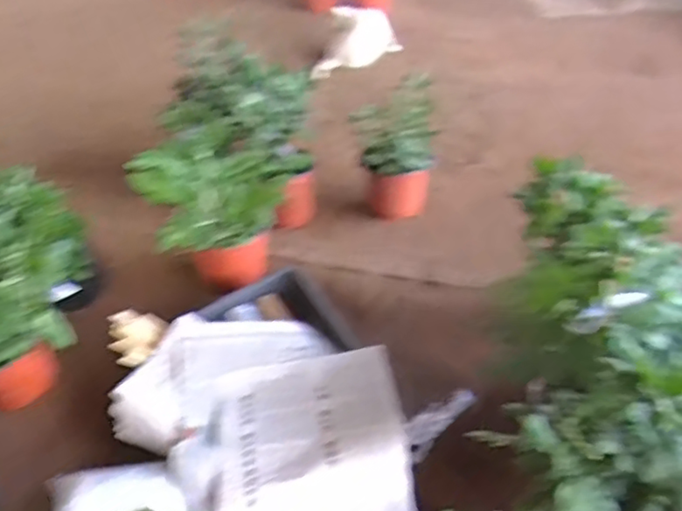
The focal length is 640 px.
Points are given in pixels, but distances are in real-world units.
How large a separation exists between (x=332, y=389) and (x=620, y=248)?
1.565 ft

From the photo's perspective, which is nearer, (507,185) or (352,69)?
(507,185)

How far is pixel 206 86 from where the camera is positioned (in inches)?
62.03

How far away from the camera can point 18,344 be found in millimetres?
981

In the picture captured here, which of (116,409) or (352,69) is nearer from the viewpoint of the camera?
(116,409)

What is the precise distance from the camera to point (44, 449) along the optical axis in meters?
1.136

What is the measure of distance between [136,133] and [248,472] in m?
1.415

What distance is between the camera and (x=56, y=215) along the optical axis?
104.1 centimetres

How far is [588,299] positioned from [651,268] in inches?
3.44

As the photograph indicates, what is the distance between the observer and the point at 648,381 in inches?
26.69

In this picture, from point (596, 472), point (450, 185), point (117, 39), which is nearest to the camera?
point (596, 472)

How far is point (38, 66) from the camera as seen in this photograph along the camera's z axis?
2.400 meters

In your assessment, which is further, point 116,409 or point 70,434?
point 70,434

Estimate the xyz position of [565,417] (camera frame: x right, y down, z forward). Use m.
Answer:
(0.239, 0.173, 0.677)

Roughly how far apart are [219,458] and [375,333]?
389 mm

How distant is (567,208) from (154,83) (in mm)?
1663

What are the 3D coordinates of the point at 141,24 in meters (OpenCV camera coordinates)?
(-0.755, -0.874, 2.405)

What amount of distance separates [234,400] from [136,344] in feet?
0.668

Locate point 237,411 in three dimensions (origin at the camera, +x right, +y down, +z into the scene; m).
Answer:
(-0.161, 0.242, 0.986)

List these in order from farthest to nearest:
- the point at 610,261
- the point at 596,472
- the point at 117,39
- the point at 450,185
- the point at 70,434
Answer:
the point at 117,39, the point at 450,185, the point at 70,434, the point at 610,261, the point at 596,472

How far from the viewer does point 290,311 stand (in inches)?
44.75

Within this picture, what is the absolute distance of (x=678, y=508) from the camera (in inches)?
26.47

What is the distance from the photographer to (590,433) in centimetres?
65.4
